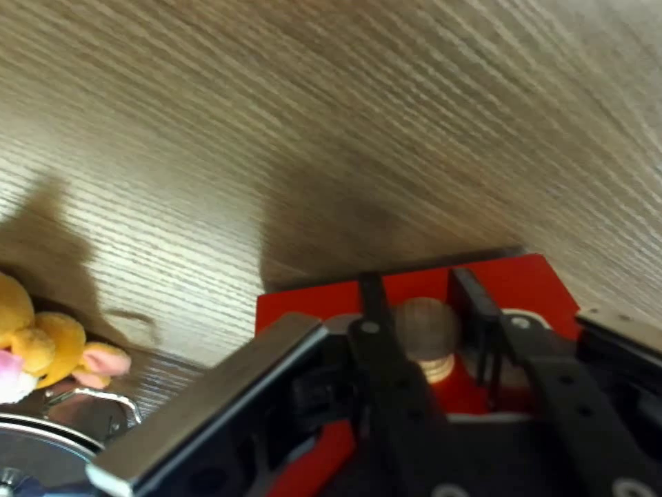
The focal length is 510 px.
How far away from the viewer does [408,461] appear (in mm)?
74

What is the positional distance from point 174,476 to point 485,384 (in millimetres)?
96

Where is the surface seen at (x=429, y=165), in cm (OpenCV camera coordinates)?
(3.5, -3.0, 18.1)

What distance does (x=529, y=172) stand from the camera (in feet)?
0.611

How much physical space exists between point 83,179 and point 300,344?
10.8 centimetres

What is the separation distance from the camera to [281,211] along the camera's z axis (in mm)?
190

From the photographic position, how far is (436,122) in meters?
0.171

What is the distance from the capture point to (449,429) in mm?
83

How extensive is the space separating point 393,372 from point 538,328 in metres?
0.050

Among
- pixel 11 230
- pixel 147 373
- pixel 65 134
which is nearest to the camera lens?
pixel 65 134

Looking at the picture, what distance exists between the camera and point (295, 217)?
0.192m

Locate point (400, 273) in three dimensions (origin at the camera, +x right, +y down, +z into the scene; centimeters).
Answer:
(3.0, 1.0, 21.3)

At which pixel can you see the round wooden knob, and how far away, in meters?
[427,327], 0.163 meters

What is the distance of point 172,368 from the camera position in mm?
244

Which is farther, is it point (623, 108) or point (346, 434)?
point (623, 108)

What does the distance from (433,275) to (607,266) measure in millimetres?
81

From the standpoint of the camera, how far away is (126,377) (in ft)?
0.805
